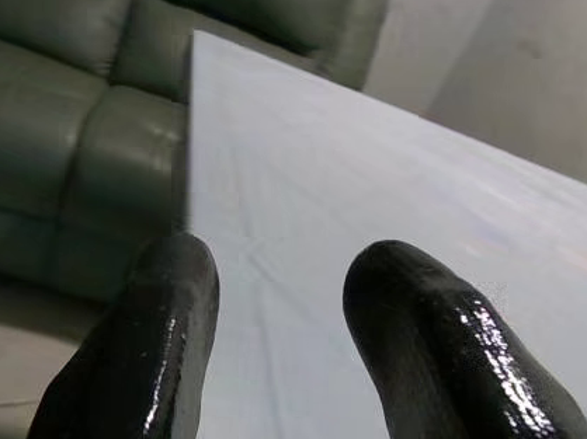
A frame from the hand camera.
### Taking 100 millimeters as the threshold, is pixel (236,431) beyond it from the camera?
Yep.

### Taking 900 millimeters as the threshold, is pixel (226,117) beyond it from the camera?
Nope.

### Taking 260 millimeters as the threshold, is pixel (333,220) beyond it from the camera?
Yep.

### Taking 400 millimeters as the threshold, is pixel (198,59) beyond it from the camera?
Yep.

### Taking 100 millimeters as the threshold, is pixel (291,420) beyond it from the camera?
Yep.

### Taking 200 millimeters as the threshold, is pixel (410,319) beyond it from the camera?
Nope.

